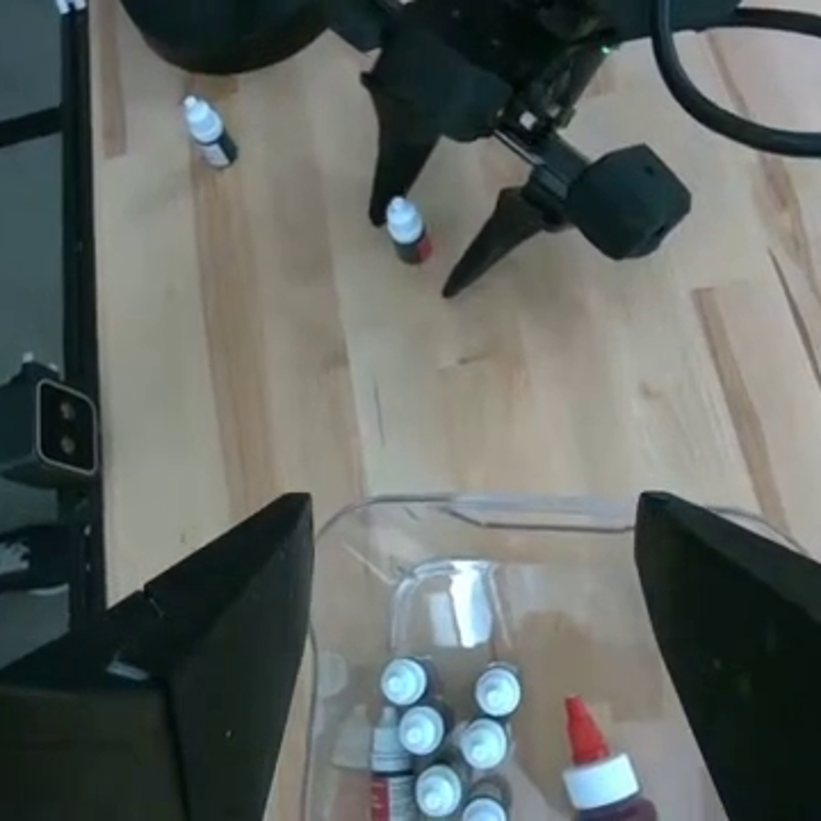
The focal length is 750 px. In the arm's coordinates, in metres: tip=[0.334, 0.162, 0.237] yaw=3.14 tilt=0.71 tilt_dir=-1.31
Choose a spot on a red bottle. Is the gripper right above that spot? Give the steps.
Red bottle: at (603, 790)
Where the gripper would land: (562, 613)
Gap right in the picture ≈ 0.013 m
Gap up in the picture ≈ -0.067 m
Picture right, in the arm's axes = (cos(yaw), sin(yaw)) = (cos(3.14), sin(3.14)) = (-1.000, 0.002)
Picture up, in the arm's axes = (-sin(yaw), cos(yaw)) = (-0.002, -1.000)
Move = gap right * picture right + gap up * picture up = 0.013 * (-1.000, 0.002) + (-0.067) * (-0.002, -1.000) = (-0.013, 0.067) m
Target = tip + move = (0.334, 0.162) + (-0.013, 0.067) = (0.321, 0.229) m
Distance to move = sqrt((-0.013)^2 + 0.067^2) = 0.068 m
Lined up (within 0.02 m)? 0.068 >= 0.02, so no
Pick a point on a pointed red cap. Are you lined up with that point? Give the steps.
Pointed red cap: at (589, 744)
Where the gripper would land: (562, 613)
Gap right in the picture ≈ 0.009 m
Gap up in the picture ≈ -0.052 m
Picture right, in the arm's axes = (cos(yaw), sin(yaw)) = (cos(3.14), sin(3.14)) = (-1.000, 0.002)
Picture up, in the arm's axes = (-sin(yaw), cos(yaw)) = (-0.002, -1.000)
Move = gap right * picture right + gap up * picture up = 0.009 * (-1.000, 0.002) + (-0.052) * (-0.002, -1.000) = (-0.009, 0.052) m
Target = tip + move = (0.334, 0.162) + (-0.009, 0.052) = (0.325, 0.214) m
Distance to move = sqrt((-0.009)^2 + 0.052^2) = 0.053 m
Lined up (within 0.02 m)? 0.053 >= 0.02, so no
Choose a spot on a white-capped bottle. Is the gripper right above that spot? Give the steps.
White-capped bottle: at (213, 140)
Where the gripper would land: (562, 613)
Gap right in the picture ≈ -0.176 m
Gap up in the picture ≈ 0.258 m
Picture right, in the arm's axes = (cos(yaw), sin(yaw)) = (cos(3.14), sin(3.14)) = (-1.000, 0.002)
Picture up, in the arm's axes = (-sin(yaw), cos(yaw)) = (-0.002, -1.000)
Move = gap right * picture right + gap up * picture up = -0.176 * (-1.000, 0.002) + 0.258 * (-0.002, -1.000) = (0.175, -0.258) m
Target = tip + move = (0.334, 0.162) + (0.175, -0.258) = (0.509, -0.096) m
Distance to move = sqrt(0.175^2 + (-0.258)^2) = 0.312 m
Lined up (within 0.02 m)? 0.312 >= 0.02, so no
